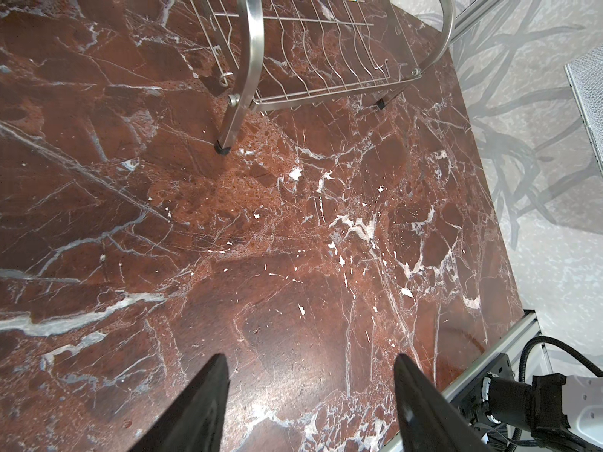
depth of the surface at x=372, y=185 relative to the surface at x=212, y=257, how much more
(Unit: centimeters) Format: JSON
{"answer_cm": 14.0}
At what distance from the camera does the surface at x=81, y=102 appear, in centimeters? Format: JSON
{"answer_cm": 23.1}
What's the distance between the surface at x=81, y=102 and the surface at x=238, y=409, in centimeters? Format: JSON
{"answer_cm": 29.4}
